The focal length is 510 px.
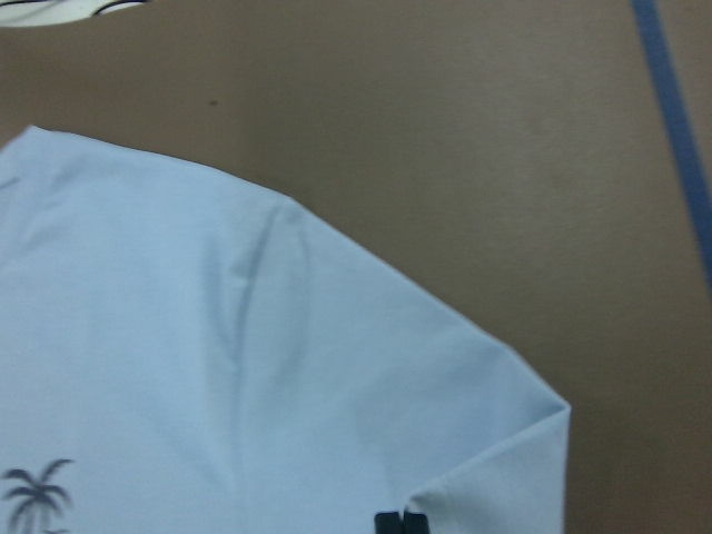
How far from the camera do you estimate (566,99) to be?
0.769ft

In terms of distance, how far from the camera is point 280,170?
10.23 inches

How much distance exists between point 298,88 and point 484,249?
0.428 feet

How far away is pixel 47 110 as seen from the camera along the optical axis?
12.12 inches

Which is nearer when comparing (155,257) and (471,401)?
(471,401)

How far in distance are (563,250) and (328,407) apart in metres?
0.120

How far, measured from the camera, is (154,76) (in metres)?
0.297

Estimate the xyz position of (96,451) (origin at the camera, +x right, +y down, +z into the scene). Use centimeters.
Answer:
(-12.2, 8.7, 23.9)

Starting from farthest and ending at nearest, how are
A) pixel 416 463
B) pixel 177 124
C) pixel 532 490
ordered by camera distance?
pixel 177 124 → pixel 416 463 → pixel 532 490

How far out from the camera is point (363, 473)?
209 millimetres

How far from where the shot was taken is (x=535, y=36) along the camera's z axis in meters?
0.247

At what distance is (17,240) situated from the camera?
286mm

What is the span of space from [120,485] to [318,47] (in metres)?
0.236

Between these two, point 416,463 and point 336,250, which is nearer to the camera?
point 416,463

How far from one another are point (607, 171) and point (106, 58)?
286 millimetres

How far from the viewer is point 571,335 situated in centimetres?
20.7

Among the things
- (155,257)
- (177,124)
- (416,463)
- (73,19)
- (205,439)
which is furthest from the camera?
(73,19)

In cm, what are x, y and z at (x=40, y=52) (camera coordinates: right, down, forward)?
(-19.9, -13.4, 32.2)

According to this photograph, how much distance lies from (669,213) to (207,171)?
21.6cm

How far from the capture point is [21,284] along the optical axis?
278mm

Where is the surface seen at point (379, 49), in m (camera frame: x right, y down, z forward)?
(0.012, -0.111, 0.265)

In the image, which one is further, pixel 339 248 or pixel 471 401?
pixel 339 248

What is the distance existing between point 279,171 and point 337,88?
0.053 meters
